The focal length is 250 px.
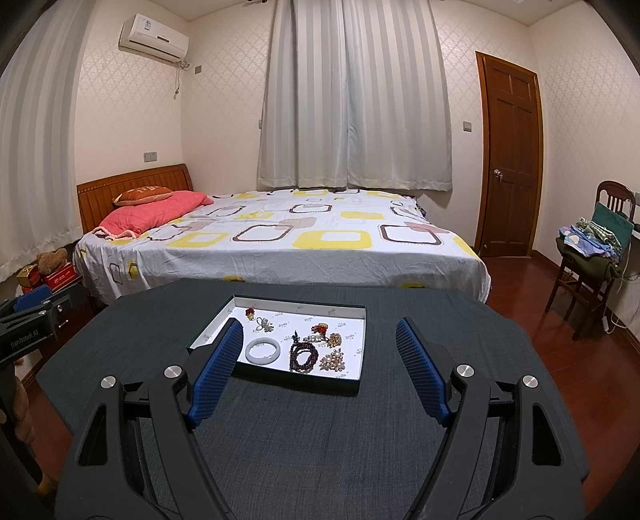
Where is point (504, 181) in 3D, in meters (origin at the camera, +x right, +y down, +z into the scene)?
(1.719, -0.712, 1.744)

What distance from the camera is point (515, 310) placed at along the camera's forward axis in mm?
1263

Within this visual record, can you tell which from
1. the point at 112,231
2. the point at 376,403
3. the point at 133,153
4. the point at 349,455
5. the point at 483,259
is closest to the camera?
the point at 349,455

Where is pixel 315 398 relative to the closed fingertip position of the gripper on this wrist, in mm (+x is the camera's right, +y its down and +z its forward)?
(-8, 186, 217)

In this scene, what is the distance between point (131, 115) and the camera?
4.362ft

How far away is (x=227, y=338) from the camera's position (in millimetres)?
94

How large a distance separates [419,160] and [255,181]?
1.46 m

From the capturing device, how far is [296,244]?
80.7 centimetres

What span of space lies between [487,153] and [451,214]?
0.69m

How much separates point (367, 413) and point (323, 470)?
0.377 ft

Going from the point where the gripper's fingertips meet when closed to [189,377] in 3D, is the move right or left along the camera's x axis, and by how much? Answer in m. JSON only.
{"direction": "left", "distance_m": 0.046}

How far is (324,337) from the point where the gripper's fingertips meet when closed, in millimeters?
370

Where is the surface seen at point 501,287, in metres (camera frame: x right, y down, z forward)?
(1.419, 0.233, 1.542)

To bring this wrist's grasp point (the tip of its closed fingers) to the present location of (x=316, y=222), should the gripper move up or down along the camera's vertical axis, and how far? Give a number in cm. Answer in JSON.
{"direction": "up", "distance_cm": 19.1}

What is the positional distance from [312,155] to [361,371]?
6.029 feet

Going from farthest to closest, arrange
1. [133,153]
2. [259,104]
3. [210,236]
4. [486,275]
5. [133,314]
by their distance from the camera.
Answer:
1. [259,104]
2. [133,153]
3. [210,236]
4. [486,275]
5. [133,314]

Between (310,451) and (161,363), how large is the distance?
0.34 meters

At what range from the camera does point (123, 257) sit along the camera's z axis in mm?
880

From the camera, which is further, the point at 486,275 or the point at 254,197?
the point at 254,197

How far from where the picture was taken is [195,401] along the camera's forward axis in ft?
0.20

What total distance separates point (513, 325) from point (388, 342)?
332 mm

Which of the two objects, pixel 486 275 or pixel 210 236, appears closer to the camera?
pixel 486 275

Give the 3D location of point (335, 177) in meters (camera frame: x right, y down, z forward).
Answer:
(0.123, -0.655, 1.929)

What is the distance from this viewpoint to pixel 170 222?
1309mm

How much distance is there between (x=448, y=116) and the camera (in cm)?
161.2

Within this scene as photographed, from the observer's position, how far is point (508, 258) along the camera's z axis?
2017mm

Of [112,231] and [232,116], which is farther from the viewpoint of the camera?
[232,116]
